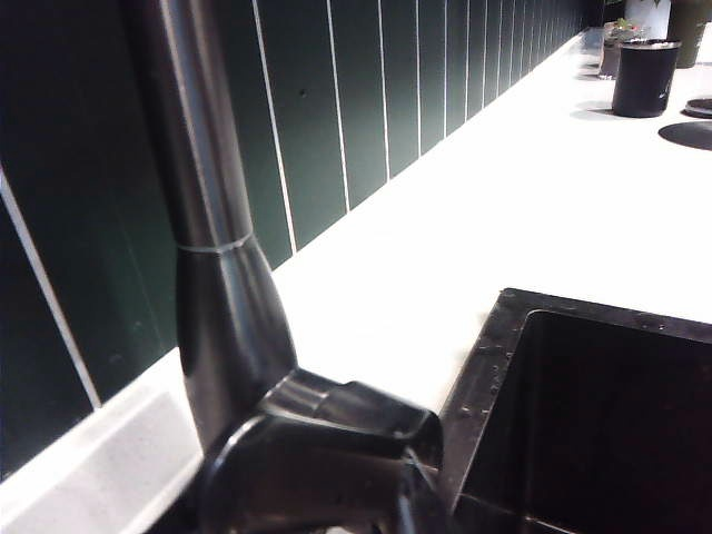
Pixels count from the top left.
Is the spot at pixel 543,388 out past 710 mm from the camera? no
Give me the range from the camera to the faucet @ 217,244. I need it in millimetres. 159 mm
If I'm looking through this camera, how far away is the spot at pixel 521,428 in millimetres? 376 mm
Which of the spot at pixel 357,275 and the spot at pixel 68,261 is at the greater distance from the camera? the spot at pixel 357,275
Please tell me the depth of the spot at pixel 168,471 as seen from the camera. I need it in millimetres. 254 mm
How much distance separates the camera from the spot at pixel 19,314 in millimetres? 191 mm
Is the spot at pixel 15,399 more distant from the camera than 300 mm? no
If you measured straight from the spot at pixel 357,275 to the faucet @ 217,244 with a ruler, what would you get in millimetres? 256 mm
